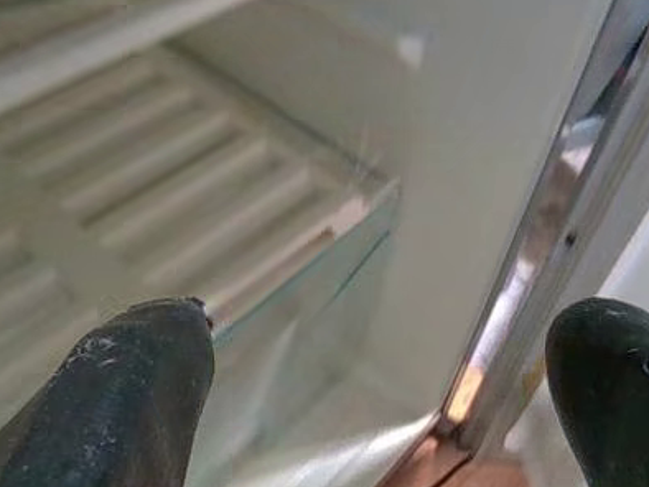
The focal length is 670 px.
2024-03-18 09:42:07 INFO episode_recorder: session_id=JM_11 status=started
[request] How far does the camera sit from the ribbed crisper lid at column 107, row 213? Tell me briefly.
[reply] The ribbed crisper lid at column 107, row 213 sits about 14.6 inches away.
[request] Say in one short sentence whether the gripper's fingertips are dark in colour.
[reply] Yes, the gripper's fingertips are dark.
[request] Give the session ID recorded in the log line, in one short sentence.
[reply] The session ID is JM_11.
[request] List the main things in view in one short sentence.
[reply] Two dark gripper fingertips, a pale ribbed panel, a clear bin-like front, a light-coloured wall, a shiny metal edge and a patch of reddish-brown floor are in view.
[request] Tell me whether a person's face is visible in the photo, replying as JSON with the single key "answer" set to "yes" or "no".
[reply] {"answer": "no"}
